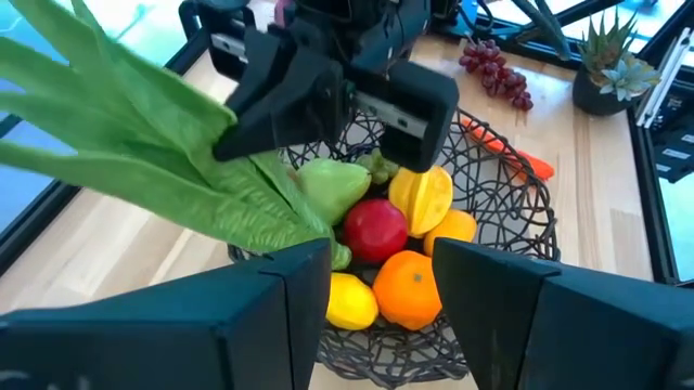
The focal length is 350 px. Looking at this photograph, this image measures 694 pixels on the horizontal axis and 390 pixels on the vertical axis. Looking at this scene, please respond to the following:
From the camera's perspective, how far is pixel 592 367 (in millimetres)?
52

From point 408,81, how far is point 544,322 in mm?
161

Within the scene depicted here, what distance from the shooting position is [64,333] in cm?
3.6

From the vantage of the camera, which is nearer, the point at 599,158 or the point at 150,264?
the point at 150,264

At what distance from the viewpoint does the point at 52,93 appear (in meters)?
0.155

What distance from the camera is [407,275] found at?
339mm

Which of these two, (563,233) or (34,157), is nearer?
(34,157)

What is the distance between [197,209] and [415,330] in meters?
0.250

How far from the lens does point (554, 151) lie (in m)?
0.540

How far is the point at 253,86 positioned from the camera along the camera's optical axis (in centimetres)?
20.4

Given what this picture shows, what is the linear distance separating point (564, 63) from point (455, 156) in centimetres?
40.2

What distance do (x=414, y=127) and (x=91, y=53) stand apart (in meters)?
0.164

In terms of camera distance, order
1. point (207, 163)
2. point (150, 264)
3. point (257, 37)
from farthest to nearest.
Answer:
point (150, 264)
point (257, 37)
point (207, 163)

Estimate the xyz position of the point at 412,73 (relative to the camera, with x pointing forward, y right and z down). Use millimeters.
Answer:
(200, 36, -72)

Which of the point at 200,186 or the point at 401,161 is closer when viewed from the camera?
the point at 200,186

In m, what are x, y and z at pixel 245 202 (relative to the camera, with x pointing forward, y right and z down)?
(0.231, -0.069, 0.002)

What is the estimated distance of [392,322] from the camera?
1.170 ft

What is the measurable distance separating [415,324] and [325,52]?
0.817ft

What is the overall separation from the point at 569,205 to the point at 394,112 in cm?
39.7

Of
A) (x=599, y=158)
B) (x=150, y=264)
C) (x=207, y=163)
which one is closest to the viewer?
(x=207, y=163)

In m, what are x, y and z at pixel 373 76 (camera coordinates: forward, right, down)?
(0.206, 0.014, -0.072)

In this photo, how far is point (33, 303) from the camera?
35.1cm

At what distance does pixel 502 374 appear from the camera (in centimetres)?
7.4
